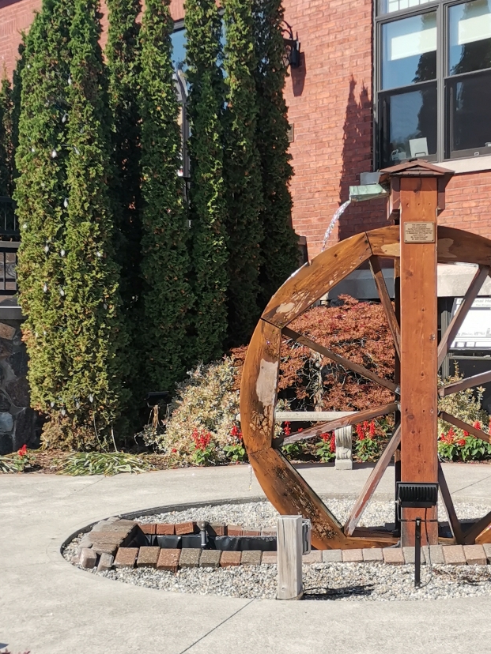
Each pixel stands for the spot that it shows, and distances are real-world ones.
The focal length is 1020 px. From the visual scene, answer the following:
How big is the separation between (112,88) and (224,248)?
224 centimetres

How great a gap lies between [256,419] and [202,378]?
188 inches

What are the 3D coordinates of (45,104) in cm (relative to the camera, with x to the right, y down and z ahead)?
(-207, -233, 1086)

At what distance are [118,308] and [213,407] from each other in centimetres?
147

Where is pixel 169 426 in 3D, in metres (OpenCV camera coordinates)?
(-0.75, 0.99, 10.45)

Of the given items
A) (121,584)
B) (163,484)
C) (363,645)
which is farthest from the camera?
(163,484)

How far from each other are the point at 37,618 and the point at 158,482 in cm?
382

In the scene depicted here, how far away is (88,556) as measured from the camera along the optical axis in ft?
19.9

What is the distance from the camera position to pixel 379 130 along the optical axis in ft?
39.6

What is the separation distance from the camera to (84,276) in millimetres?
10590

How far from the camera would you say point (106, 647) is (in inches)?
175

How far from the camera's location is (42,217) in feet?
35.6

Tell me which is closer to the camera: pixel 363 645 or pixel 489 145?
pixel 363 645

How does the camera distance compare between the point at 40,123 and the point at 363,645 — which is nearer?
the point at 363,645

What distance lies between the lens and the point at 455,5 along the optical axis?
1111 cm

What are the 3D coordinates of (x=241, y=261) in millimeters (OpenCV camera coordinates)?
(-35, -739, 11599)

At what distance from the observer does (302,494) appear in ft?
20.3

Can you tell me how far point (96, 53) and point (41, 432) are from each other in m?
4.08

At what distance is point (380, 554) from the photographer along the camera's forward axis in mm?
5851

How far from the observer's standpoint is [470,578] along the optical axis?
547cm

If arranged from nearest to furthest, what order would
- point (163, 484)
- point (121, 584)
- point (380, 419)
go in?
1. point (121, 584)
2. point (163, 484)
3. point (380, 419)

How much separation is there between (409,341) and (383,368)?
4.40 meters
